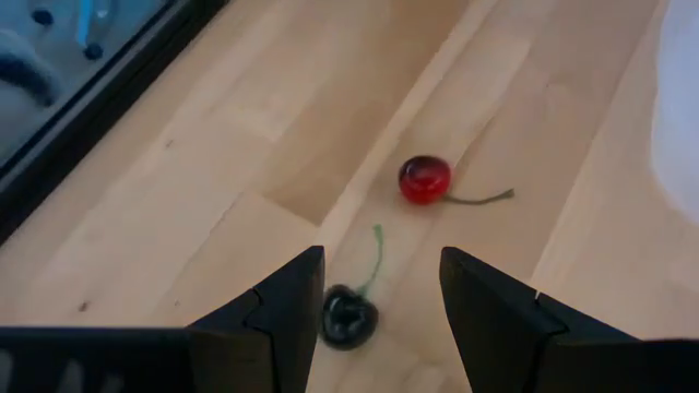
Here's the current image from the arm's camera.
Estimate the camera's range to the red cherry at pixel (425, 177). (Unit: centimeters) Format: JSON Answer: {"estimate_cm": 15.3}
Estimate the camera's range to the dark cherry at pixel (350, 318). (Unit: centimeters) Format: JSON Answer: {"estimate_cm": 13.4}
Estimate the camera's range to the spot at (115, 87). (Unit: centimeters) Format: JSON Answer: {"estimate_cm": 19.3}
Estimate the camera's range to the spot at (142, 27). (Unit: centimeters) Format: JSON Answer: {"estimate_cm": 20.4}
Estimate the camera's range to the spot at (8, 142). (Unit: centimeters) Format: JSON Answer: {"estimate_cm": 17.6}
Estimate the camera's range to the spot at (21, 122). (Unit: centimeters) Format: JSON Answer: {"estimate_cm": 18.0}
